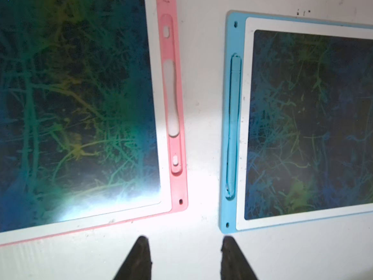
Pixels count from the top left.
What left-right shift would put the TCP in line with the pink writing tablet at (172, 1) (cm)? 1.1 to the left
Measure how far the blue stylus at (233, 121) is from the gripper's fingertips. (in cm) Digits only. 11.9
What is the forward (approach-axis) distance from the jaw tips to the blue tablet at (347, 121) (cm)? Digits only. 13.7
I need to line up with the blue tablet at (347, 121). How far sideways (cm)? 16.6 to the right
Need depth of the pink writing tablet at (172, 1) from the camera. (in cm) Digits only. 16.6
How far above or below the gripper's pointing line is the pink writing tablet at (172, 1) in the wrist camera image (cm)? 9.3 up
